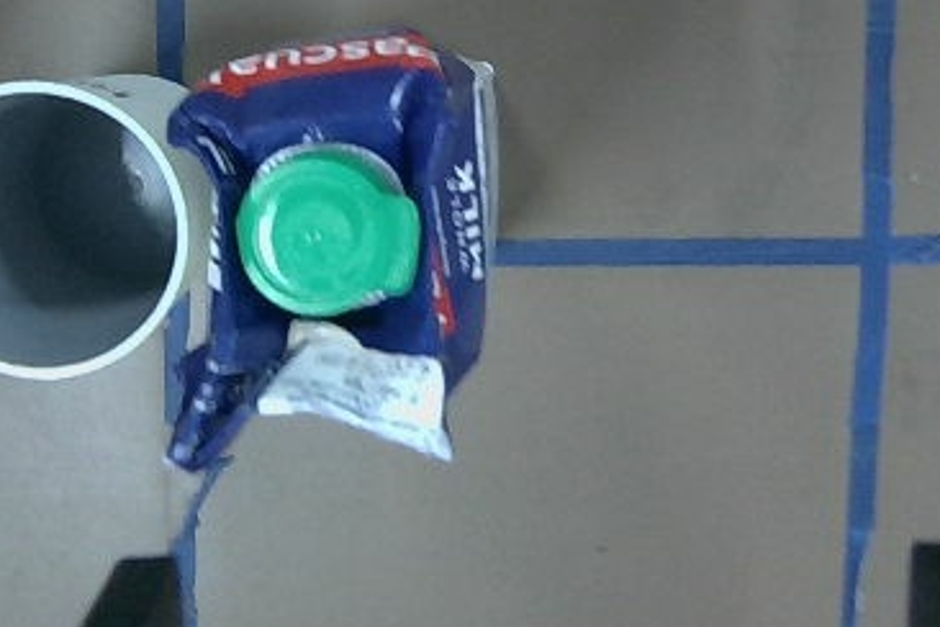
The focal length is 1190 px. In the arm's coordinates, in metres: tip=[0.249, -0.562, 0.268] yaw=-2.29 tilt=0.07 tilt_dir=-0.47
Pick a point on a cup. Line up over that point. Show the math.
Cup: at (37, 227)
Going straight down, the gripper lands at: (500, 279)
Gap right in the image ≈ -0.159 m
Gap up in the image ≈ 0.023 m
Image right, in the arm's axes = (cos(yaw), sin(yaw)) = (cos(-2.29), sin(-2.29)) = (-0.659, -0.752)
Image up, in the arm's axes = (-sin(yaw), cos(yaw)) = (0.752, -0.659)
Move = gap right × image right + gap up × image up = -0.159 × (-0.659, -0.752) + 0.023 × (0.752, -0.659) = (0.122, 0.104) m
Goal = tip + move = (0.249, -0.562) + (0.122, 0.104) = (0.371, -0.458) m
Distance to move = √(0.122² + 0.104²) = 0.160 m
Lined up before the move (within 0.02 m)? 0.160 ≥ 0.02, so no
